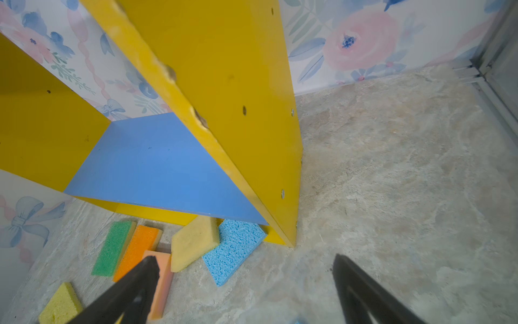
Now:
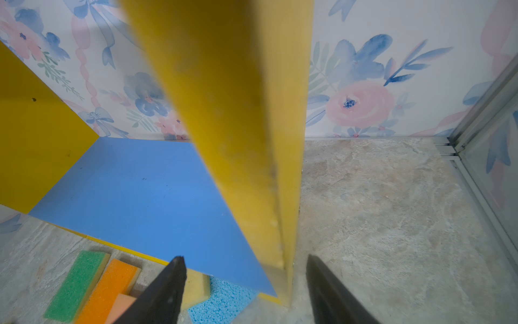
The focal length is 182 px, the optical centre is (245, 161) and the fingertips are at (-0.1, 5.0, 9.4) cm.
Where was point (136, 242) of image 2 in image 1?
[149, 199]
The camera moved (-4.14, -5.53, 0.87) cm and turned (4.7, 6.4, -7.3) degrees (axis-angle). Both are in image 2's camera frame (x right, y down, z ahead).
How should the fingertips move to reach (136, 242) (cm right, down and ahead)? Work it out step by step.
In image 1: (149, 199)
Lens distortion: small
With the camera's turn undone = (149, 199) rotated by (-4.7, -6.4, 7.3) degrees = (114, 203)
Shift in y = 203 - 242 = -39 px
Pixels from centre = 203 - 161 = 42 px
Depth = (focal length · move down - pixels from centre · move ahead) / shift = (182 · (-5.53) - 42 · 0.87) / (-39) = (-1006.46 - 36.54) / (-39) = -1043 / (-39) = 26.7 cm
Right of the camera ≈ -15.9 cm
Down from the camera ≈ 11.0 cm
From the fingertips = (right, down, depth) - fingertips = (-15.9, 11.0, 26.7) - (-0.1, 5.0, 9.4) = (-15.8, 6.0, 17.3) cm
Would closing now pinch that exact spot? no
